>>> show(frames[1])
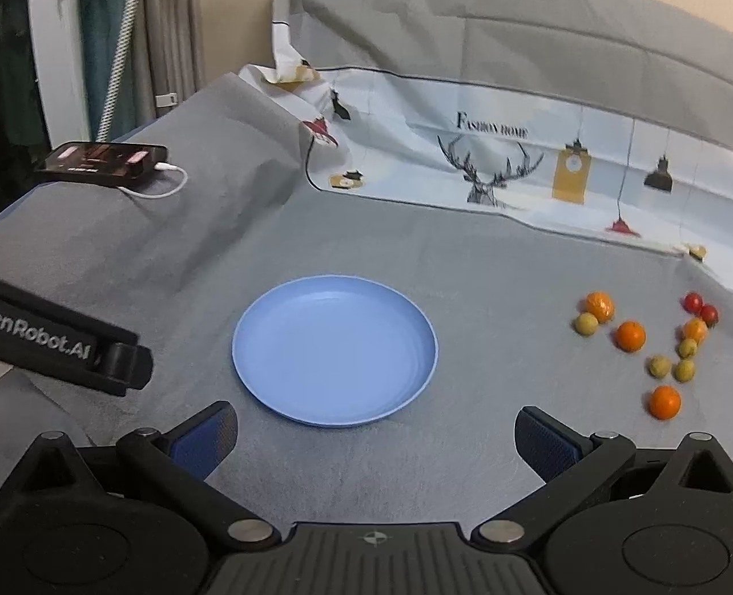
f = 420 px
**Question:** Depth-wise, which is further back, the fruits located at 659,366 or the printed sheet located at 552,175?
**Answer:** The printed sheet

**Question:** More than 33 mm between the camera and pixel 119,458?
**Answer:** Yes

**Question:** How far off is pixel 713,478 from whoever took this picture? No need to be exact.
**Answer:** 62 mm

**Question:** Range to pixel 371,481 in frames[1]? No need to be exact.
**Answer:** 322 mm

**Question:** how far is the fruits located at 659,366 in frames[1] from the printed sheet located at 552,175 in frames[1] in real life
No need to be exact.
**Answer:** 407 mm

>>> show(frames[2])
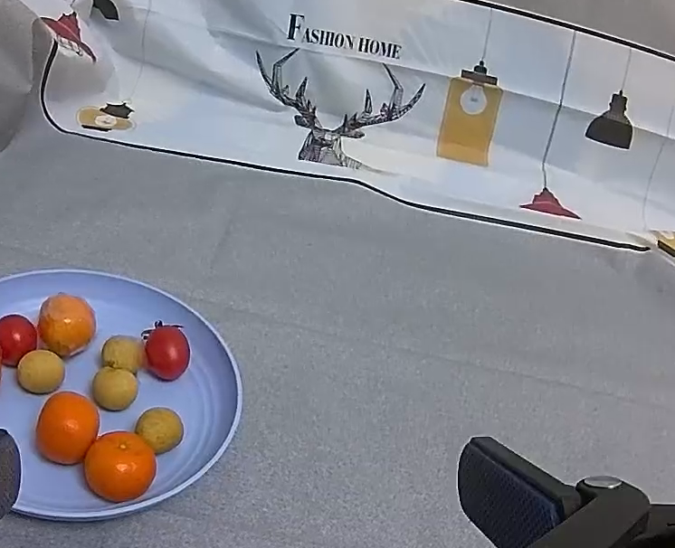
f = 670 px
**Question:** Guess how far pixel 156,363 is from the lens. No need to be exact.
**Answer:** 397 mm

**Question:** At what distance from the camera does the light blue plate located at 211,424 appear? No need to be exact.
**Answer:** 377 mm

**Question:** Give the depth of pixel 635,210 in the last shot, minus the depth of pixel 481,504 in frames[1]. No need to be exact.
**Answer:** 433 mm

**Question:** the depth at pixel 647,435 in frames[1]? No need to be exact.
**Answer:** 347 mm

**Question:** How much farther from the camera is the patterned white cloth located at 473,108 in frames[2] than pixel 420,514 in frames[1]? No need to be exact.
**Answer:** 434 mm

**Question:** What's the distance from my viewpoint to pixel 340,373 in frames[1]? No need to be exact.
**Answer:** 400 mm

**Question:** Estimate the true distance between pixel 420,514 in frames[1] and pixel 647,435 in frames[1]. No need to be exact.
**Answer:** 247 mm

